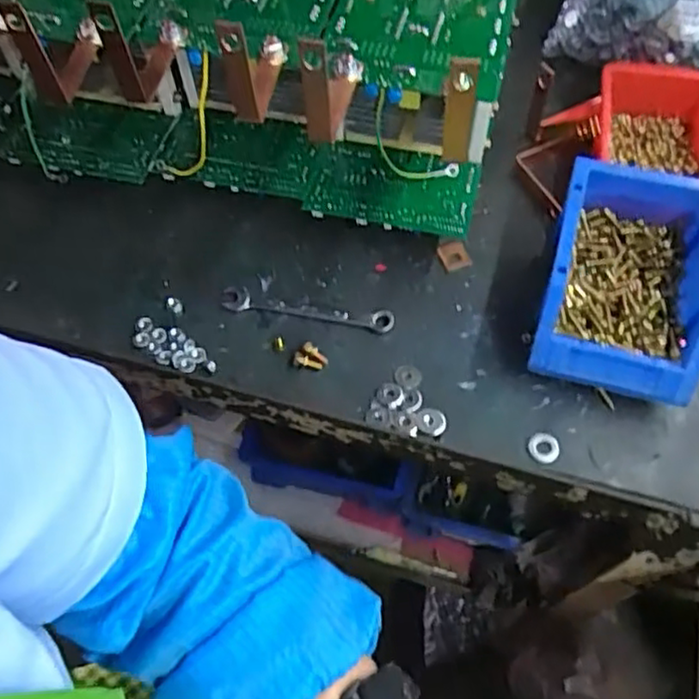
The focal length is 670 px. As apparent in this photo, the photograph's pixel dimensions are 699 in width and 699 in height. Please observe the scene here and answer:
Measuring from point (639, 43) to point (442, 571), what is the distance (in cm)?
58.5

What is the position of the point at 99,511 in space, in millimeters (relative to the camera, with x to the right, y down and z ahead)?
(-104, 67, 280)

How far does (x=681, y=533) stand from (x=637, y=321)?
0.140 meters

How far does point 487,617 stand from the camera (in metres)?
1.045

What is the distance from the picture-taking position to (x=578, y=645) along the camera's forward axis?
99.9 centimetres

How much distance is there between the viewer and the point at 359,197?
50.9 centimetres

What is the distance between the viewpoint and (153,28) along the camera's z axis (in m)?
0.476

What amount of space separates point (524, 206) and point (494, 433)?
21.1 cm

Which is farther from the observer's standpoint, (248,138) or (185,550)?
(248,138)

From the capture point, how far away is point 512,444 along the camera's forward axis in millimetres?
453

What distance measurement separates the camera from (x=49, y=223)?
1.797 ft

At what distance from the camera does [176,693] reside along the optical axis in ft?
1.033

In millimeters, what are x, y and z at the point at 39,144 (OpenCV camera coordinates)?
(-247, -163, 536)

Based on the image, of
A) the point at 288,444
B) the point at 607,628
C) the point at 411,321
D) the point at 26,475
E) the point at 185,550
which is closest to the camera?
the point at 26,475

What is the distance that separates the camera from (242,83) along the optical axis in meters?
0.427

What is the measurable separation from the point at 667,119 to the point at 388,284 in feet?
0.952

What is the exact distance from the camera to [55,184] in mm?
540

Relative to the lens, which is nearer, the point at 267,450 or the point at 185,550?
the point at 185,550

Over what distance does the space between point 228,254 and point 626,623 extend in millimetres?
826

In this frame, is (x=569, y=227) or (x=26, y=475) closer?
(x=26, y=475)

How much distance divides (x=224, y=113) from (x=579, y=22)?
33.4cm

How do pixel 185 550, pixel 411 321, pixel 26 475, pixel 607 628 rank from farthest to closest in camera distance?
pixel 607 628 → pixel 411 321 → pixel 185 550 → pixel 26 475

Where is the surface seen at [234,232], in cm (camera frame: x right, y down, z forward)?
(-9.1, -9.2, 53.1)
